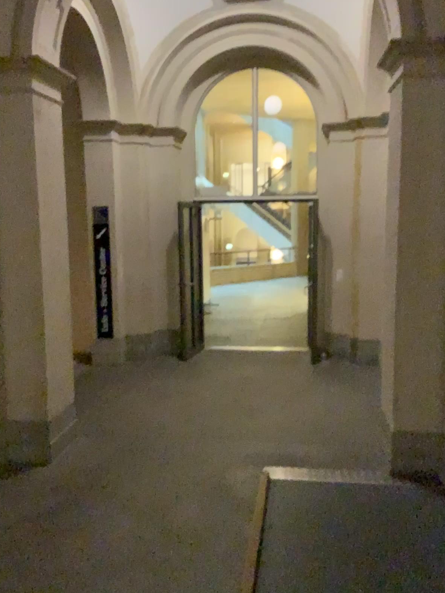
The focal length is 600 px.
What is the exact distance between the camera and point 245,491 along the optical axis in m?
4.27

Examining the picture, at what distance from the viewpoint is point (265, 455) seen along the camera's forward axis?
4933 millimetres

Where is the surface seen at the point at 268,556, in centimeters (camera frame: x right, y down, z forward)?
(24, 136, 318)

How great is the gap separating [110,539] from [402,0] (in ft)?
13.4

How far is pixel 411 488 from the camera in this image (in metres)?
4.21

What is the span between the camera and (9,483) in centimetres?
438

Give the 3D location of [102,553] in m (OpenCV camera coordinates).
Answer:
(-0.69, 1.48, 3.50)

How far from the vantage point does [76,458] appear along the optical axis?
4828 mm

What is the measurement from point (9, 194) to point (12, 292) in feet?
2.41

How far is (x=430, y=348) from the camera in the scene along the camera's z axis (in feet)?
14.3

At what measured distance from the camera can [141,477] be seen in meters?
4.50

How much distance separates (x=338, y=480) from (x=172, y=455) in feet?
4.43

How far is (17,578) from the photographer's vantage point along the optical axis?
3.28 m

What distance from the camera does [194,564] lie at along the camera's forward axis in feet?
11.1

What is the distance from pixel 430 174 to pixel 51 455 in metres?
3.57

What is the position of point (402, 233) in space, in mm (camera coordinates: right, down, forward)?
(1287, -449, 4302)
